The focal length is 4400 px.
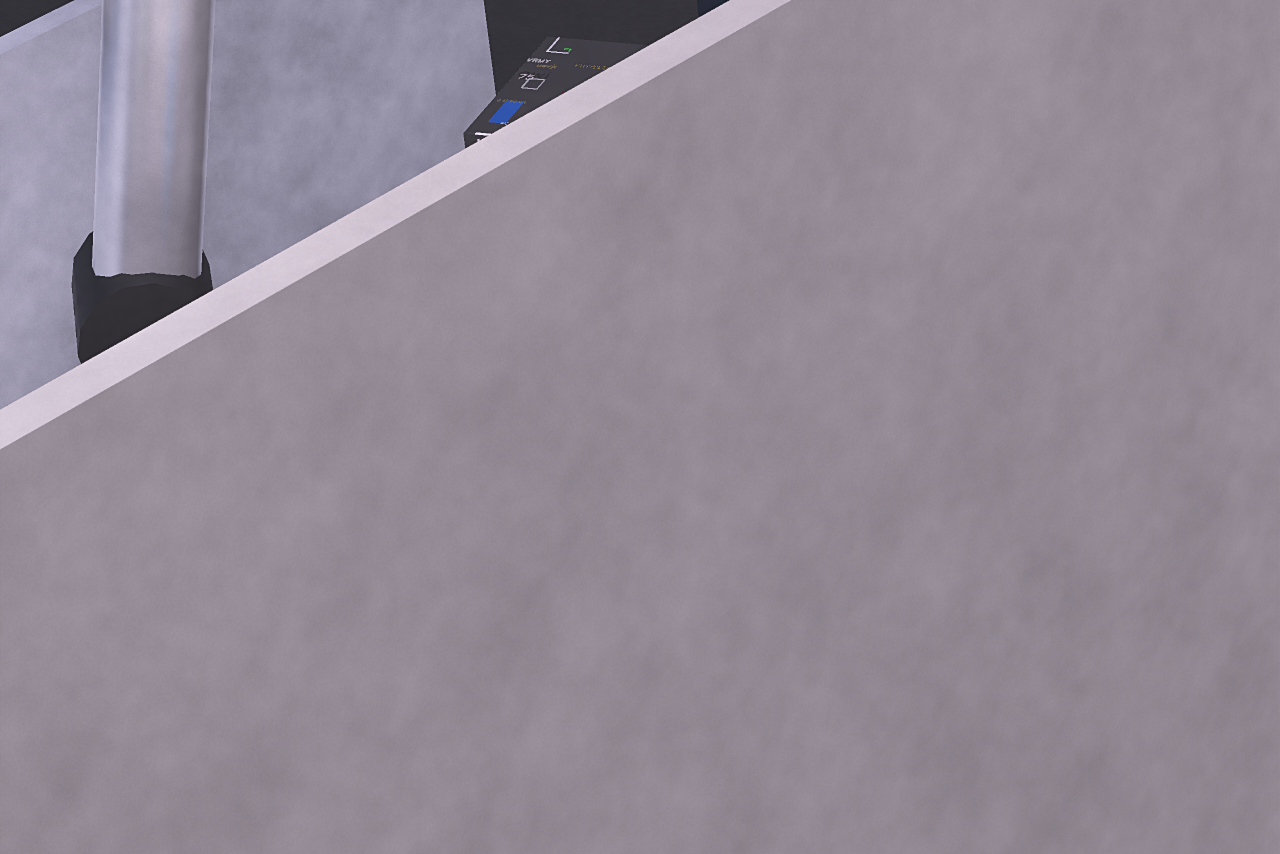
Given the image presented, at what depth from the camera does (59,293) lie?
2.85 meters

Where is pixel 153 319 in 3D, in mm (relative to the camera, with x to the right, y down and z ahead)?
(-271, -60, 2447)

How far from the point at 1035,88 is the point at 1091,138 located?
51mm

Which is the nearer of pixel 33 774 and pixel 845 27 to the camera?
pixel 33 774

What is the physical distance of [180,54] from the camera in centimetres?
238.6

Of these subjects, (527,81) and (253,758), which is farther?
(527,81)

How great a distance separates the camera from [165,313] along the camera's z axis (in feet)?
8.03

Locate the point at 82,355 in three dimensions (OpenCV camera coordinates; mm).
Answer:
(-311, -40, 2452)

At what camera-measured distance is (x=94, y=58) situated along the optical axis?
2815 mm

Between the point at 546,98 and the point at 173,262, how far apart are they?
0.33 m

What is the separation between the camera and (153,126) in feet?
7.88

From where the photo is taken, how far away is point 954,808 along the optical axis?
74.73 inches

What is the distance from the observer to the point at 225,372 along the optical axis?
149.2 cm

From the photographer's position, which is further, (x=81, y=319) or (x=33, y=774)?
(x=81, y=319)

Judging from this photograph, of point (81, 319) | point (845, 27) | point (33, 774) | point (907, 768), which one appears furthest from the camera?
point (81, 319)

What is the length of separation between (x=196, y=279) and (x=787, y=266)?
0.83m

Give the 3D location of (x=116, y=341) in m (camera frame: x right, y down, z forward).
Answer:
(-0.292, -0.048, 2.451)

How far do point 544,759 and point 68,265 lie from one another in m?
1.24

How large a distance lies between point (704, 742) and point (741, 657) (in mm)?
37

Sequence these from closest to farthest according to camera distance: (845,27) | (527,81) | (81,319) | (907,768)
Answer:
(845,27) → (907,768) → (81,319) → (527,81)

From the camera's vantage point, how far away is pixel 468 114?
10.132 feet

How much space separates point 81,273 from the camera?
248.9 cm

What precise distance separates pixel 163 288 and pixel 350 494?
90.3 cm
